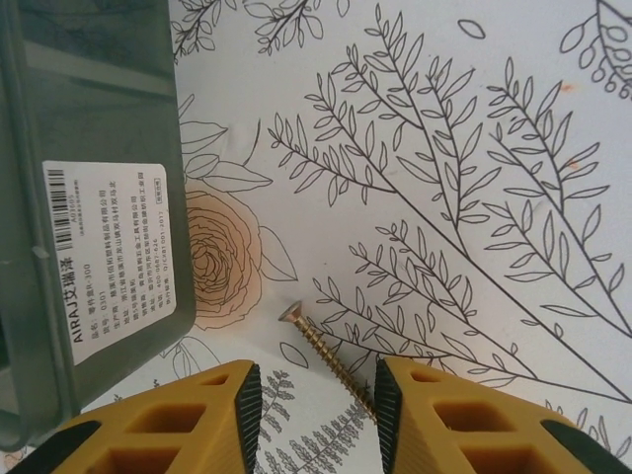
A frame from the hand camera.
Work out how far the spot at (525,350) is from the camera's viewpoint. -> 0.082 m.
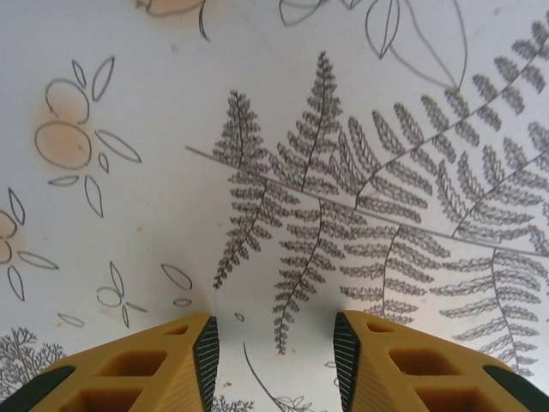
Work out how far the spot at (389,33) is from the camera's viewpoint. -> 0.066 m.
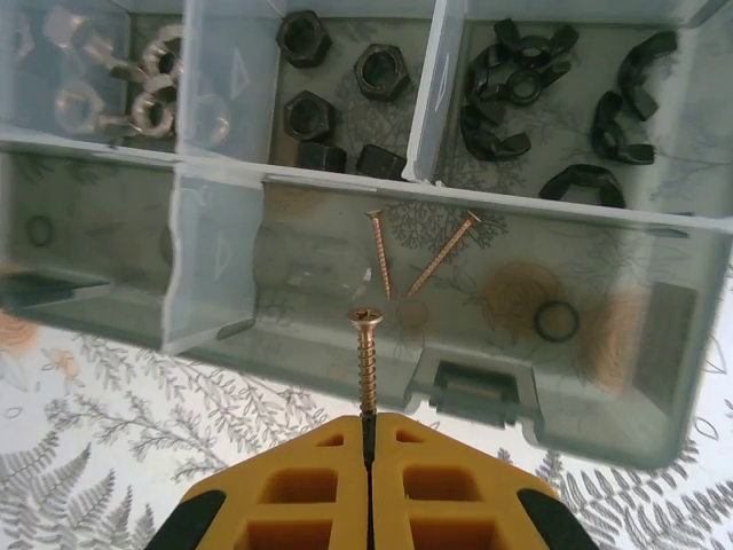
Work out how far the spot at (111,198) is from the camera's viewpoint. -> 0.209 m.
